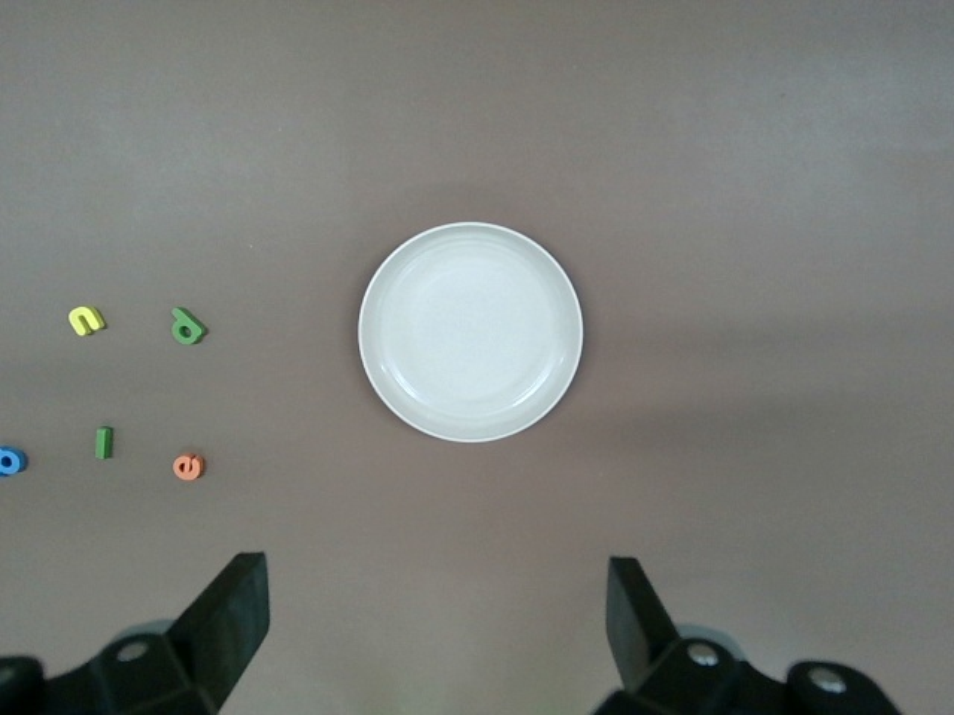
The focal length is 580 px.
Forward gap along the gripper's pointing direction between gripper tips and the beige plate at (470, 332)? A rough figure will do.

37 centimetres.

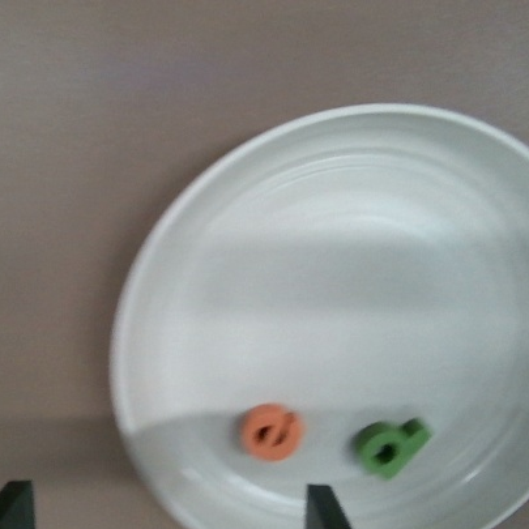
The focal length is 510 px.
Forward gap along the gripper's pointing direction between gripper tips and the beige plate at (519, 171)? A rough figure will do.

3 centimetres.

